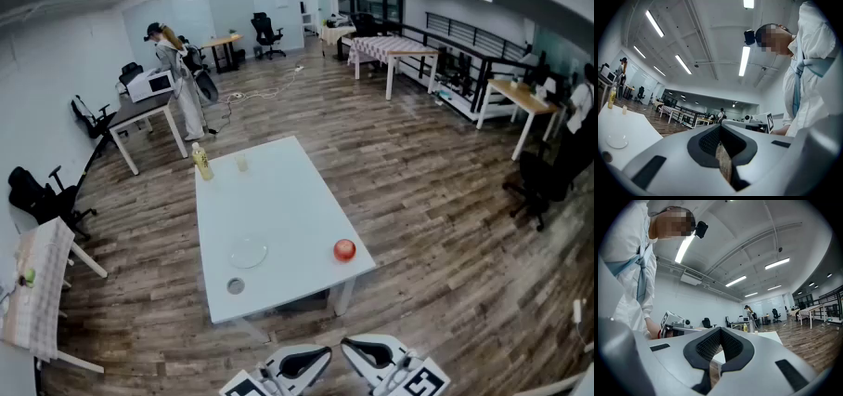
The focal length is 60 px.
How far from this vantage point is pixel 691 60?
8.856ft

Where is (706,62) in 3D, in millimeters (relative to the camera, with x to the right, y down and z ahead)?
(-558, -1363, 2089)

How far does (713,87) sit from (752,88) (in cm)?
236.7

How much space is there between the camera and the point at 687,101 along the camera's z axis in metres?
5.155

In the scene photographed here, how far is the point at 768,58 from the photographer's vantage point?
154.1 cm

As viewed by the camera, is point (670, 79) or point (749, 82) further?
point (670, 79)

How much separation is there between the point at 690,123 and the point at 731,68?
440.6 centimetres

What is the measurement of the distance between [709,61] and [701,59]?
516mm

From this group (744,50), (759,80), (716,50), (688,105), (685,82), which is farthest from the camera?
(688,105)

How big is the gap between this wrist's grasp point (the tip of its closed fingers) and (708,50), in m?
2.588

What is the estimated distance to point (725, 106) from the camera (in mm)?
5010

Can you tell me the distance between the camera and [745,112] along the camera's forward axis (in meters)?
4.771

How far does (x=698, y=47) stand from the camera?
2021 mm

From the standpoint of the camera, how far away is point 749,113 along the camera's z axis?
4.391 metres

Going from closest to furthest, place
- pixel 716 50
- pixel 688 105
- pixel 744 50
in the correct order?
pixel 744 50 → pixel 716 50 → pixel 688 105

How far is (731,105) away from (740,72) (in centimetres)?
344.5

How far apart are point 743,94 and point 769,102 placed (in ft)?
4.561

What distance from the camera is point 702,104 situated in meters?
5.024

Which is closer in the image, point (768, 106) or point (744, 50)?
point (744, 50)

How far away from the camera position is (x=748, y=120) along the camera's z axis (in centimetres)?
18.3

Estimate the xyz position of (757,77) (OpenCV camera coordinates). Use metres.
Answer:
(1.901, -0.989, 2.618)

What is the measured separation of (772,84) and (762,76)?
59.0 centimetres

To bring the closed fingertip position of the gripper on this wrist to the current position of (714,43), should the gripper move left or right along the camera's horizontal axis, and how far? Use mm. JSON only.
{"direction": "left", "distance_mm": 241}

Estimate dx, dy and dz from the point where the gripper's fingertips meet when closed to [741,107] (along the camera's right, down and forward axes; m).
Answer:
(1.853, 0.889, 4.766)

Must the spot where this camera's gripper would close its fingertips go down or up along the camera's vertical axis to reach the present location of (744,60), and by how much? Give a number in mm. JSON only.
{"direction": "up", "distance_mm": 1150}

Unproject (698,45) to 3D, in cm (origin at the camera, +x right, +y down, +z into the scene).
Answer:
(-94.5, -220.6, 191.5)
